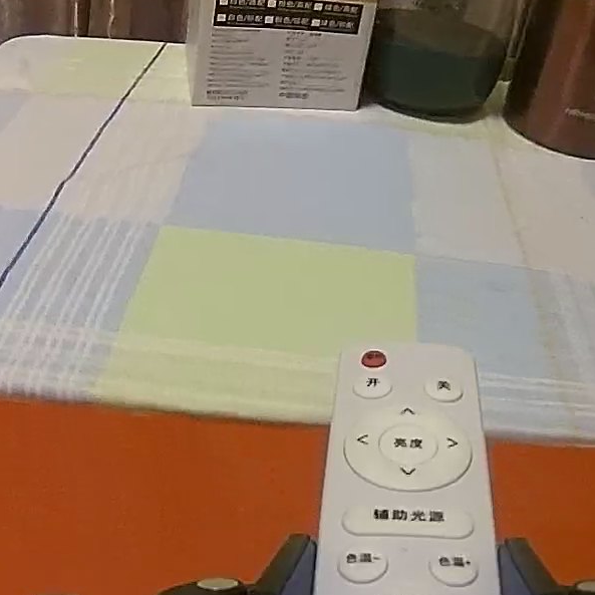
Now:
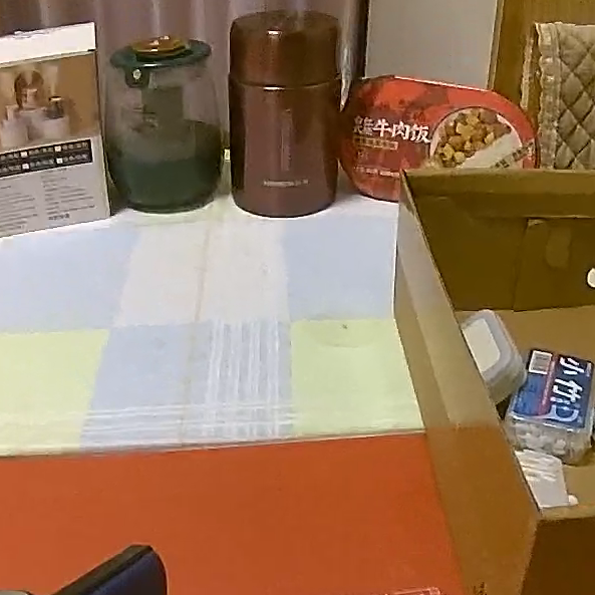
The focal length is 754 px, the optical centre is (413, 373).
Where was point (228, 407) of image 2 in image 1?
out of view
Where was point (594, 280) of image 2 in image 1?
out of view
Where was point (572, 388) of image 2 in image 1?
out of view
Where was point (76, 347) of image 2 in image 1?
[372, 271]
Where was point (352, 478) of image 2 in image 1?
out of view
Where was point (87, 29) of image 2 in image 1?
out of view
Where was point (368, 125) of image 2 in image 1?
out of view
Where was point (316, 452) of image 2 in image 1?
out of view
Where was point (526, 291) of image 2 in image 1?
out of view
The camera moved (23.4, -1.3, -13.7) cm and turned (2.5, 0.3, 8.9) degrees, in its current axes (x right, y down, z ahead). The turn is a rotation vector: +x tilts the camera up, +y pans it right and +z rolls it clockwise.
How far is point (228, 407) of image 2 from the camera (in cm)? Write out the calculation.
In image 1: out of view, so can't triangulate
Depth ≈ 51.6 cm
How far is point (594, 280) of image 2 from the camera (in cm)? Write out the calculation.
In image 1: out of view, so can't triangulate
Depth ≈ 63.1 cm
